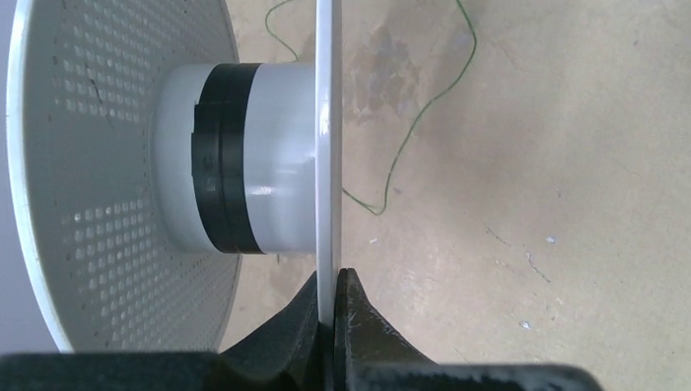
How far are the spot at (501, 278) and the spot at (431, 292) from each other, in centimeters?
About 6.3 centimetres.
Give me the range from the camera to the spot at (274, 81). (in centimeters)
It's about 14.9 centimetres away.
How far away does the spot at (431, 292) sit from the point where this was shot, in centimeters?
37.3 centimetres, roughly.
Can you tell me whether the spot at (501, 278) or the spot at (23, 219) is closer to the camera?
The closer one is the spot at (23, 219).
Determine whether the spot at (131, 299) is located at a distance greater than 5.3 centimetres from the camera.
Yes.
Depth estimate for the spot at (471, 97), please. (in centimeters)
The camera is 35.9 centimetres from the spot at (471, 97).
